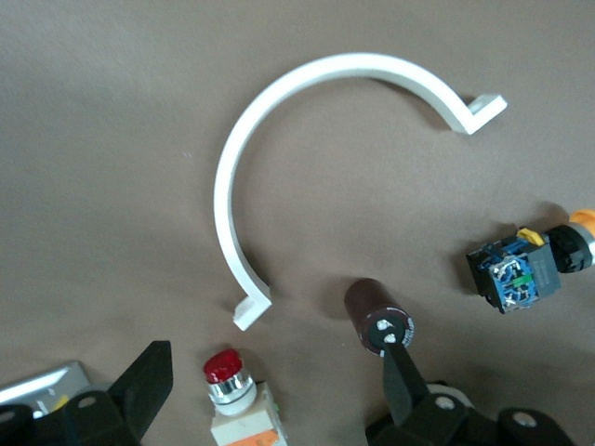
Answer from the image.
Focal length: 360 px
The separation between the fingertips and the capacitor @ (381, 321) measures 2.5 inches.
